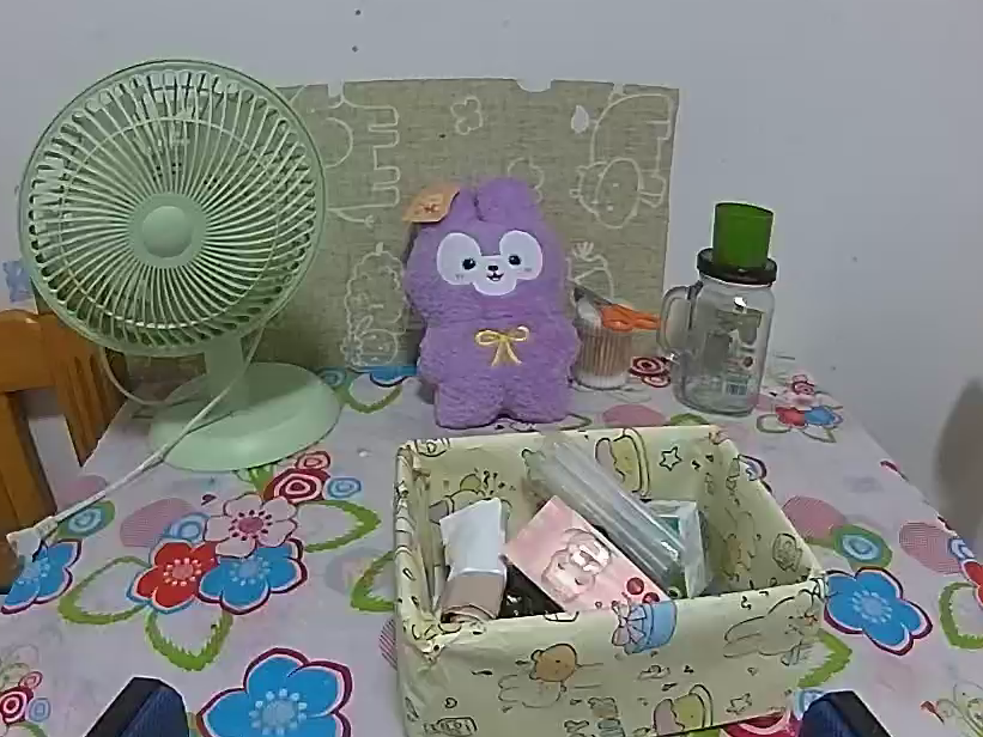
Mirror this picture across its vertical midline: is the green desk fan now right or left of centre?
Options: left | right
right
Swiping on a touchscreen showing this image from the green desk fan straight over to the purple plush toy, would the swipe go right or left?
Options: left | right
right
